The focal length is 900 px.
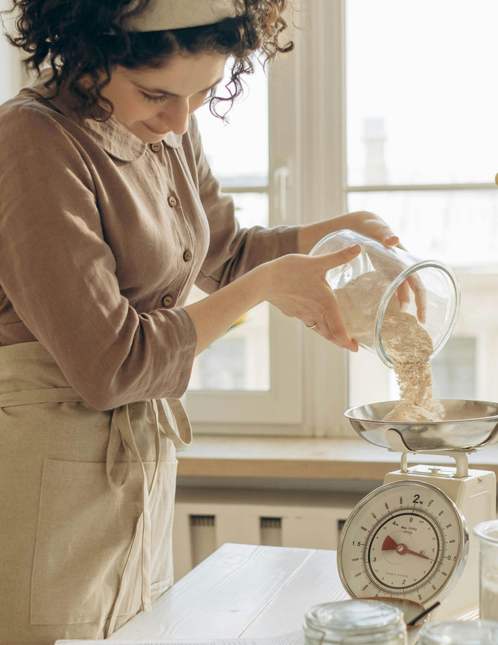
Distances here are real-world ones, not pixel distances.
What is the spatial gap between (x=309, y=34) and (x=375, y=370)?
933mm

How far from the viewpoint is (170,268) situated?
1.39 meters

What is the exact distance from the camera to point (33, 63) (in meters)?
1.34

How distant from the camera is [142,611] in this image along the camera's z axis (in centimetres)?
134

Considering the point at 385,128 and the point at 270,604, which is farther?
the point at 385,128

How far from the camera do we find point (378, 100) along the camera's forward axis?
245cm

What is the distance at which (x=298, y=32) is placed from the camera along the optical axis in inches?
94.7

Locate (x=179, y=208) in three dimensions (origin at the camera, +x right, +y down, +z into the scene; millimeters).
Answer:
(-113, -185, 1472)

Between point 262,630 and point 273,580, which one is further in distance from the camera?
point 273,580

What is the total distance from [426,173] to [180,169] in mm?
1101

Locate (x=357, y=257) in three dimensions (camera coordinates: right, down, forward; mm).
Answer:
(158, -95, 1306)

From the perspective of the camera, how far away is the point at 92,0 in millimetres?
1198

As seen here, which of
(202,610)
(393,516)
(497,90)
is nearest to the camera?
(393,516)

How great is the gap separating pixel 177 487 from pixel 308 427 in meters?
0.40

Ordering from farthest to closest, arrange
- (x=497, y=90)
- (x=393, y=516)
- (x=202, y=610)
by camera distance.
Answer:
(x=497, y=90), (x=202, y=610), (x=393, y=516)

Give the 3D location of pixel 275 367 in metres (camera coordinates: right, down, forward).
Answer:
(0.07, 0.12, 2.47)

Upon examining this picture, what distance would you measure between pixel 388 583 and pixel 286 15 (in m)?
1.30

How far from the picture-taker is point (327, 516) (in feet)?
7.08

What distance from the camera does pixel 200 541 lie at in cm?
229

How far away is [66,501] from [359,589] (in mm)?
485

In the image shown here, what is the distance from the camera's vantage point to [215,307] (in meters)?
1.27

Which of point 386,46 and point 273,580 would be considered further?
point 386,46

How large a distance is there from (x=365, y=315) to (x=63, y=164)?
18.3 inches
